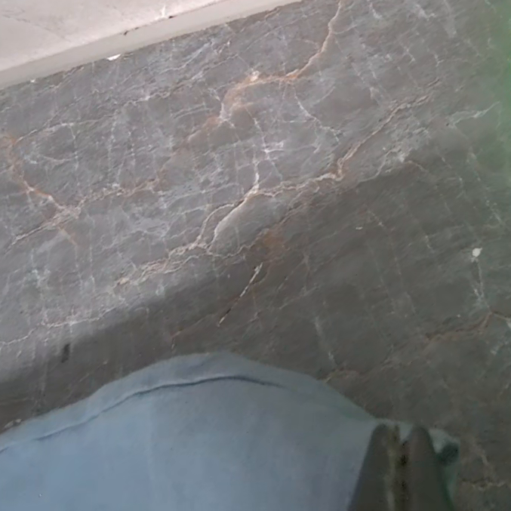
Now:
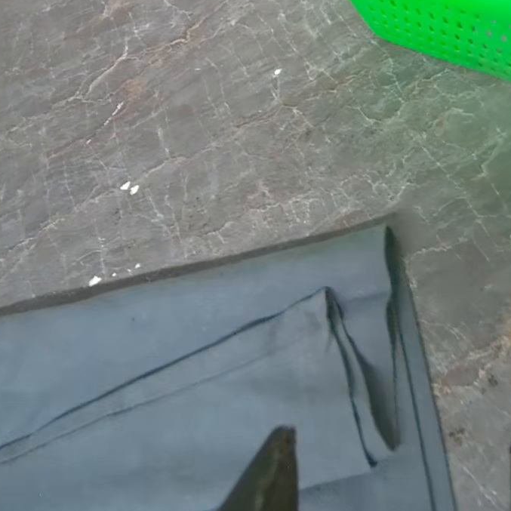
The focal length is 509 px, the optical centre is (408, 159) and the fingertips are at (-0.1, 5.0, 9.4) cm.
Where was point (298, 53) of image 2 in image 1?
[504, 226]
